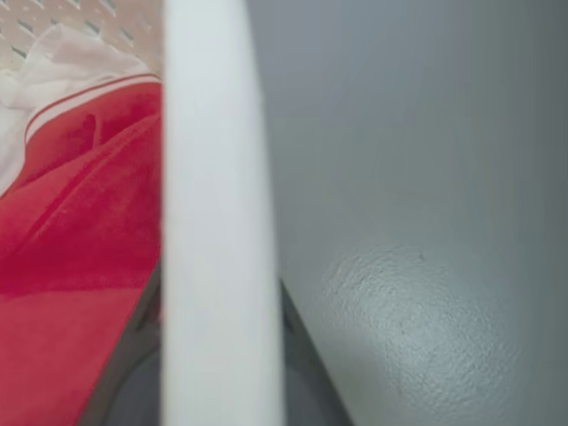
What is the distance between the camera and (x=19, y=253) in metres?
0.130

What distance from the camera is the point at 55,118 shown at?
0.466 ft

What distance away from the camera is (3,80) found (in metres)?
0.160

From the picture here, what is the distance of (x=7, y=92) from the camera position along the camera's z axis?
160mm
